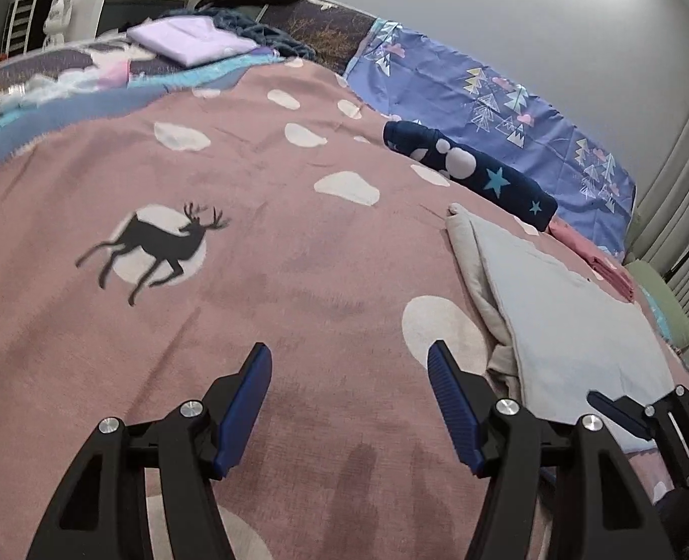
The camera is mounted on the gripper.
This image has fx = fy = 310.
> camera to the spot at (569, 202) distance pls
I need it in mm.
1034
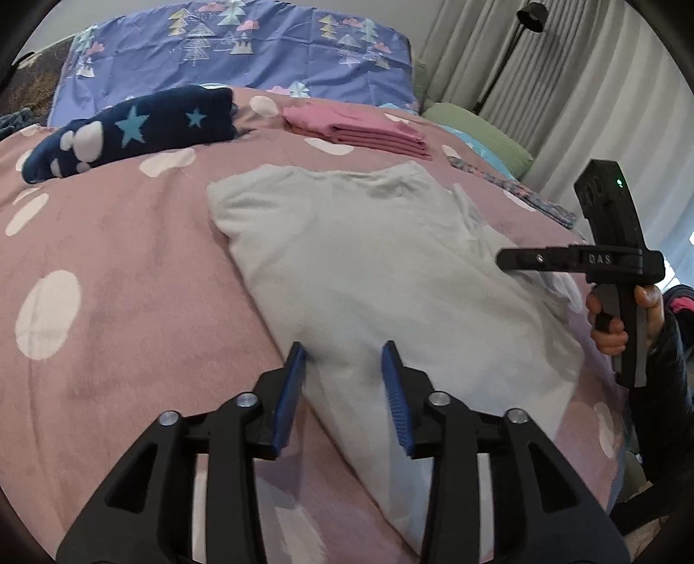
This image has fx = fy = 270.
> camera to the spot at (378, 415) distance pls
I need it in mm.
108
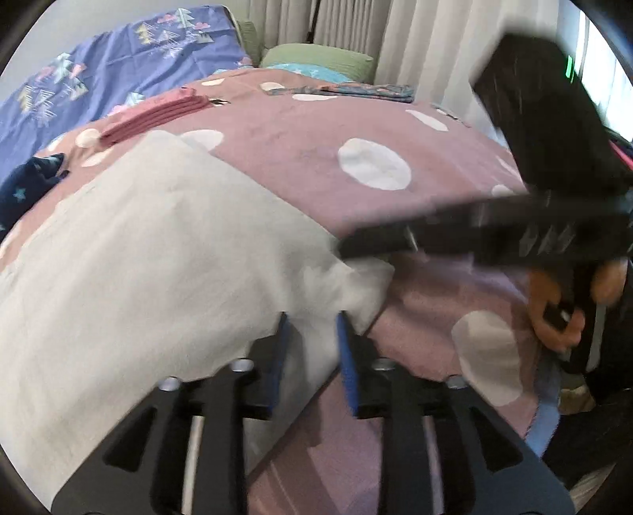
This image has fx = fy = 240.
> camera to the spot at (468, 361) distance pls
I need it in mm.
117
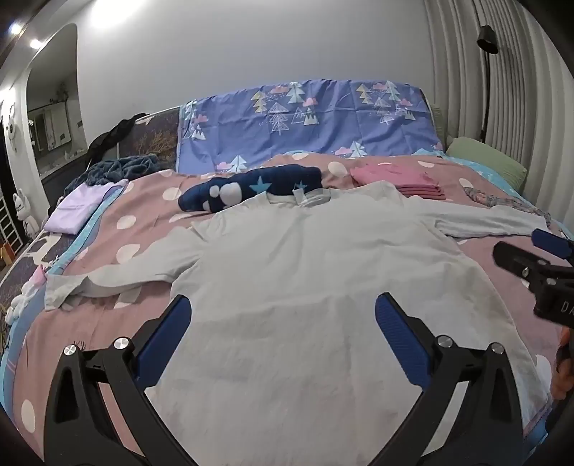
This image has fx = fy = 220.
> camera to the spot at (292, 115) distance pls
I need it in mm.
1027
